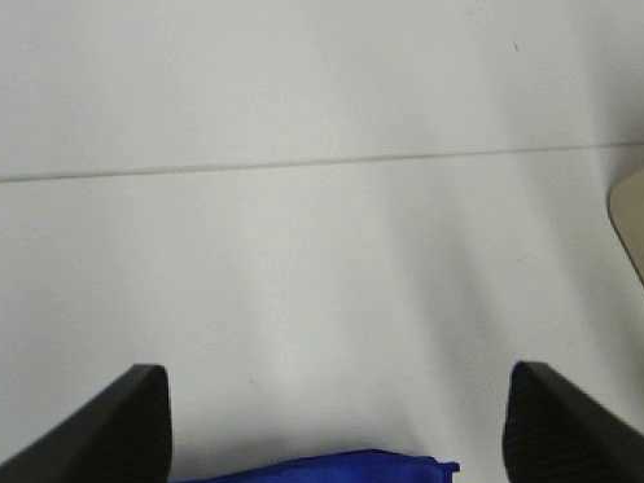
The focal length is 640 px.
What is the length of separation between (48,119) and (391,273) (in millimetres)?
220

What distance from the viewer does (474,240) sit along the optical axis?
450mm

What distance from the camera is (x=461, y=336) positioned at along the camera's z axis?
16.51 inches

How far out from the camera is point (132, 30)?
1.282 ft

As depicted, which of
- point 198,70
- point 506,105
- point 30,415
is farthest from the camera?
point 506,105

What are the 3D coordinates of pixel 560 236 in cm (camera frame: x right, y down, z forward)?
(18.2, -0.4, 48.5)

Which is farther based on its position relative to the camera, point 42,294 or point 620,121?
point 620,121

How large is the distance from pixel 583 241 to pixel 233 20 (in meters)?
0.306

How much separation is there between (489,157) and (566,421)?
0.409 metres

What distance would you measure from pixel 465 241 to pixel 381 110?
110 millimetres

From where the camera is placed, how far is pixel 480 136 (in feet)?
1.585

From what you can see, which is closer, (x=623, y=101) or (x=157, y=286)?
(x=157, y=286)

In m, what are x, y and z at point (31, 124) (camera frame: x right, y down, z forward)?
(-0.154, -0.062, 0.346)

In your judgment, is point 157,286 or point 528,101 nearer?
point 157,286

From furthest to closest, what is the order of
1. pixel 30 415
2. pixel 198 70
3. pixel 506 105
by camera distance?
pixel 506 105 > pixel 198 70 > pixel 30 415

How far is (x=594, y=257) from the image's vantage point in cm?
49.1

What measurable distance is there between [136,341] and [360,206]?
0.167m

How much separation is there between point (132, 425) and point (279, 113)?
33.7cm

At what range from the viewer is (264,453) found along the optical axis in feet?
1.109

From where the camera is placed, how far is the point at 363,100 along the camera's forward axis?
0.449m

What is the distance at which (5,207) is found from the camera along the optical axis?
326 mm

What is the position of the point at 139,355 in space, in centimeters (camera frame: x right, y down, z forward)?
(-9.3, 5.8, 32.9)

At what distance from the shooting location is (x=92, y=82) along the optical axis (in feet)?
1.210
